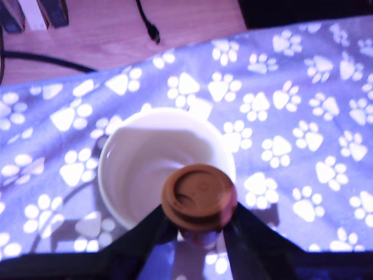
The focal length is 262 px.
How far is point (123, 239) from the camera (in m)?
0.085
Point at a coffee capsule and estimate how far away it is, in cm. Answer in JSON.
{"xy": [198, 201], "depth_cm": 9.1}
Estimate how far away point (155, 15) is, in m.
0.308
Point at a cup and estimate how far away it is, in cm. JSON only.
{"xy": [165, 166], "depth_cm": 21.7}
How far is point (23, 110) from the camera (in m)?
0.228
